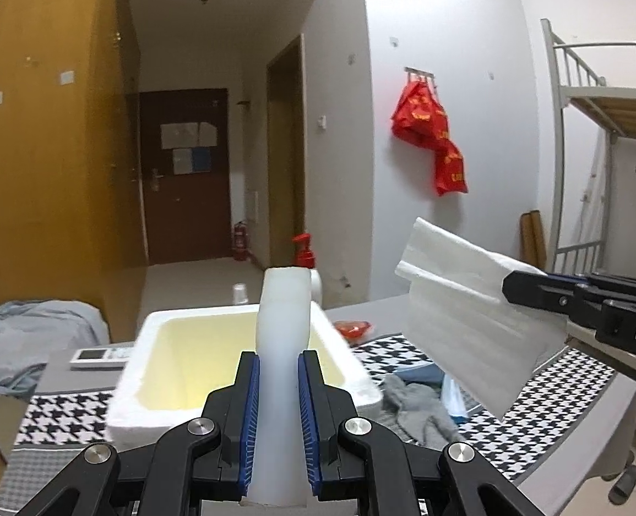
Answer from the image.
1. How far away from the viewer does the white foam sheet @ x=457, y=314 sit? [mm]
203 mm
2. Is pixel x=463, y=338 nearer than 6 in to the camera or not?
no
